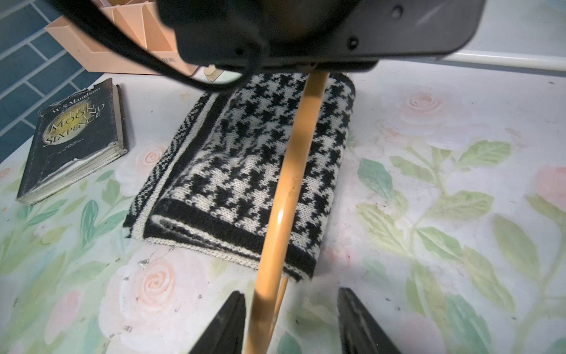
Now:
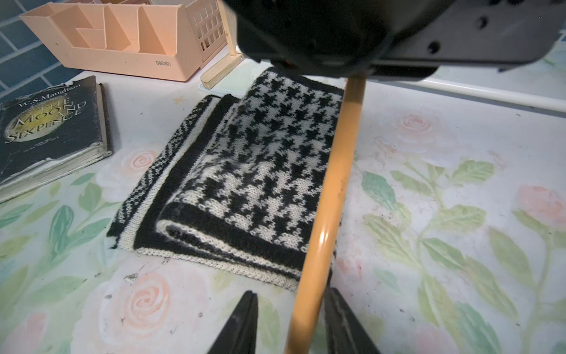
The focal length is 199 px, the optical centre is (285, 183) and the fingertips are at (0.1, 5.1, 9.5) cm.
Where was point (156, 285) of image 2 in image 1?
[164, 270]
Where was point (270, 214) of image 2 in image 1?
[256, 207]
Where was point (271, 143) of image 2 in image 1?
[260, 136]
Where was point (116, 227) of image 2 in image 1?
[130, 218]
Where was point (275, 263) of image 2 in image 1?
[256, 253]
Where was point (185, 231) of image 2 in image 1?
[175, 224]
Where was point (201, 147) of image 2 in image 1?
[201, 142]
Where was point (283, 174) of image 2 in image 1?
[271, 166]
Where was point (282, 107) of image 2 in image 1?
[274, 97]
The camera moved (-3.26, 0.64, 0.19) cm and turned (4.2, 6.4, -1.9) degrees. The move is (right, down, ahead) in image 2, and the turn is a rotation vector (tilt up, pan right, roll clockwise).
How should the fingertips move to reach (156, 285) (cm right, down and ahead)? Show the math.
Same point in image 1: (164, 270)
Lens distortion: small
Without the rotation = (164, 270) rotated by (-4.2, -6.4, 1.9) degrees = (122, 291)
Parallax in x = 122 - 156 = -34 px
Pixels from centre = 122 - 285 = -163 px
Depth = (focal length * move right - pixels from centre * move ahead) / parallax = (199 * (-3.26) - (-163) * 0.19) / (-34) = (-648.74 - (-30.97)) / (-34) = -617.77 / (-34) = 18.2 cm
Right of the camera ~ -11.9 cm
Down from the camera ~ 8.7 cm
From the fingertips = (right, down, depth) - fingertips = (-11.9, 8.7, 18.2) - (0.1, 5.1, 9.5) = (-12.0, 3.6, 8.7) cm
Between the fingers? no
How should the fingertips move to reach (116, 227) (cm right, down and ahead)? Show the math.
Same point in image 1: (130, 218)
Lens distortion: small
Without the rotation = (130, 218) rotated by (-4.2, -6.4, 1.9) degrees = (86, 232)
Parallax in x = 86 - 116 = -30 px
Pixels from centre = 86 - 285 = -199 px
Depth = (focal length * move right - pixels from centre * move ahead) / parallax = (199 * (-3.26) - (-199) * 0.19) / (-30) = (-648.74 - (-37.81)) / (-30) = -610.93 / (-30) = 20.4 cm
Right of the camera ~ -17.4 cm
Down from the camera ~ 4.1 cm
From the fingertips = (right, down, depth) - fingertips = (-17.4, 4.1, 20.4) - (0.1, 5.1, 9.5) = (-17.5, -1.0, 10.9) cm
Between the fingers? no
